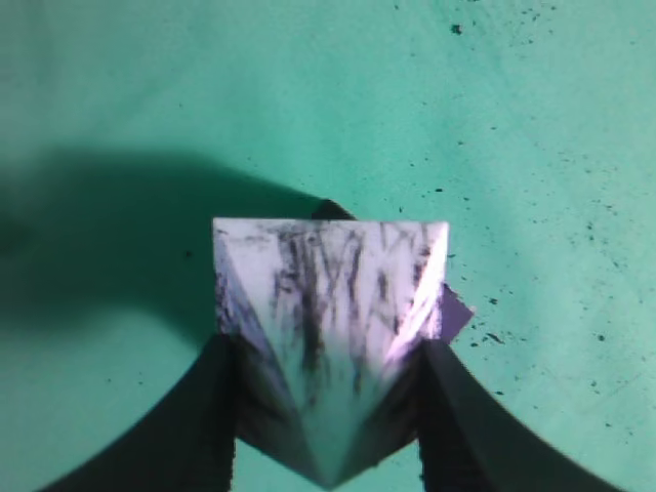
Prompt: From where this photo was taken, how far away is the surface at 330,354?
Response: Somewhere near 10.1cm.

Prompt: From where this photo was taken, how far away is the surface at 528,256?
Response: Somewhere near 21.9cm.

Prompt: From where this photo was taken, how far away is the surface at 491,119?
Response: Somewhere near 21.8cm.

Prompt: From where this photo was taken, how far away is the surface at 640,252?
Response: Somewhere near 21.7cm.

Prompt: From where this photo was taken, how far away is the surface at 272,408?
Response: Somewhere near 10.2cm.

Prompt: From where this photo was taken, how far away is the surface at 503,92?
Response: Somewhere near 21.8cm.

